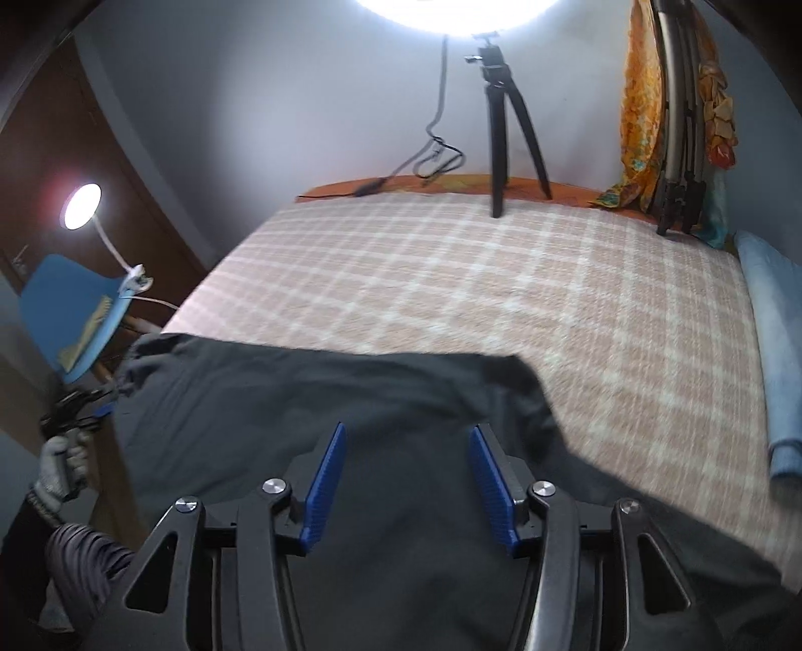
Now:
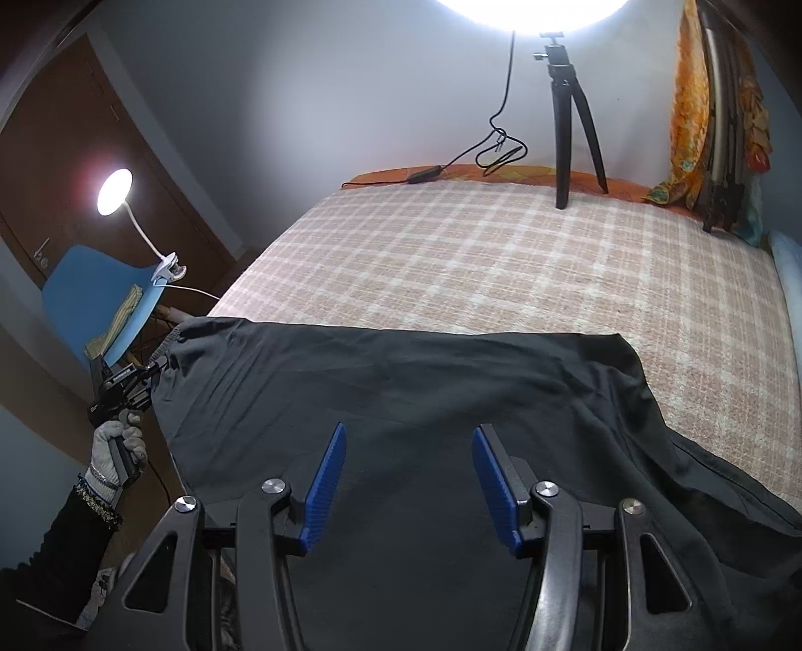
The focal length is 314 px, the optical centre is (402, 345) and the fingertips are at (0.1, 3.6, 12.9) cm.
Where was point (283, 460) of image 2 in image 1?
[208, 472]
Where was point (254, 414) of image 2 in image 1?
[188, 427]
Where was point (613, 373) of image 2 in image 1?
[512, 397]
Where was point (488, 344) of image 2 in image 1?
[386, 364]
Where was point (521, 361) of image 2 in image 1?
[415, 383]
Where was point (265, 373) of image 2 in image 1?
[200, 389]
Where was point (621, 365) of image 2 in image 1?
[523, 388]
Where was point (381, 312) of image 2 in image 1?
[301, 330]
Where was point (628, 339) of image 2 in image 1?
[543, 358]
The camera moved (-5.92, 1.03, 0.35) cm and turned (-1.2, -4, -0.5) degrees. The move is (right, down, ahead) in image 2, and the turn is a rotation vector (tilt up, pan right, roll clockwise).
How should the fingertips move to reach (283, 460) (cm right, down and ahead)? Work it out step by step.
In image 1: (208, 472)
Lens distortion: too large to triangulate
Depth ~ 22.7 cm
Right of the camera ~ -9.6 cm
Down from the camera ~ 9.3 cm
From the fingertips = (right, down, depth) - fingertips = (-9.6, 9.3, 22.7) - (0.1, 3.6, 12.9) = (-9.7, 5.7, 9.8) cm
Is that point where the fingertips would close? no
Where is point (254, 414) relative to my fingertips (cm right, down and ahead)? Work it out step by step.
In image 1: (188, 427)
Lens distortion: too large to triangulate
Depth ~ 26.8 cm
Right of the camera ~ -14.1 cm
Down from the camera ~ 6.5 cm
From the fingertips = (right, down, depth) - fingertips = (-14.1, 6.5, 26.8) - (0.1, 3.6, 12.9) = (-14.2, 2.9, 13.9) cm
Is that point where the fingertips would close? no
